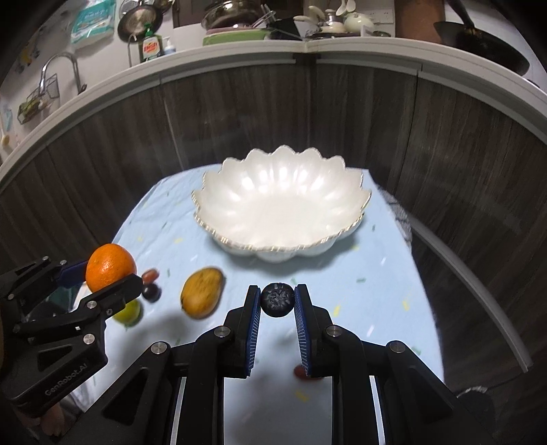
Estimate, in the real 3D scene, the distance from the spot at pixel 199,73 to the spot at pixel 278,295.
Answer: 58.5 cm
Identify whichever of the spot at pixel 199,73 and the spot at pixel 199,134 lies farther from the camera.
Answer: the spot at pixel 199,134
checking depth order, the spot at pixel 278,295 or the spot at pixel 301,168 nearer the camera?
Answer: the spot at pixel 278,295
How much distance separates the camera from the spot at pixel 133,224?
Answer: 37.4 cm
